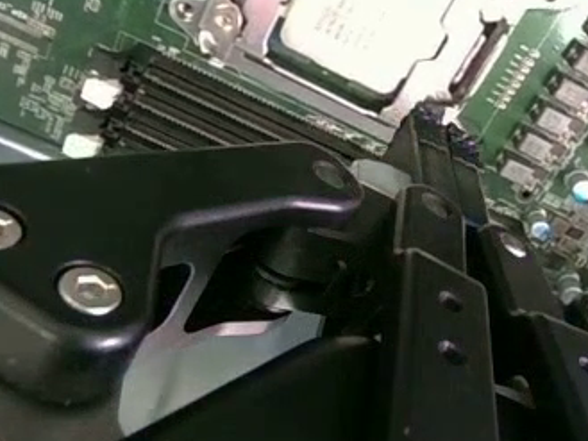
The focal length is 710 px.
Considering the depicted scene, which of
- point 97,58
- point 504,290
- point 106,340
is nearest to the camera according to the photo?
point 106,340

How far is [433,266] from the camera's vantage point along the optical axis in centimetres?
9.7

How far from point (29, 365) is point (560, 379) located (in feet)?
0.197

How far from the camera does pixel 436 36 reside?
0.204 metres

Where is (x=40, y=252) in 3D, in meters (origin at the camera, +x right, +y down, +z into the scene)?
(-0.026, 0.003, 0.076)

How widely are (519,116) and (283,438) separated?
0.580ft

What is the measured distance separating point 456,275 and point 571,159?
15.0cm

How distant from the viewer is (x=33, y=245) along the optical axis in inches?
2.99

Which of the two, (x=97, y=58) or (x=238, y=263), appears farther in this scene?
(x=97, y=58)

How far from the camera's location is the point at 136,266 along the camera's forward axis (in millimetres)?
79

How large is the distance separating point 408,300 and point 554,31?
0.151 m

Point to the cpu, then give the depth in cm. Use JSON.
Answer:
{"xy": [365, 2], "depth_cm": 20.0}

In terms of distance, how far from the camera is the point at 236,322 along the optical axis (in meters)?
0.106

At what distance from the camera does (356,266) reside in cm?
11.2

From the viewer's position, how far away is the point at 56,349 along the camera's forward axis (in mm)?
69

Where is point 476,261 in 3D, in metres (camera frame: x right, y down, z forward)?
(0.031, 0.007, 0.116)

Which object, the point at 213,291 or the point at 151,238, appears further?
the point at 213,291

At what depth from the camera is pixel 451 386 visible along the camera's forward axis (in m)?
0.076
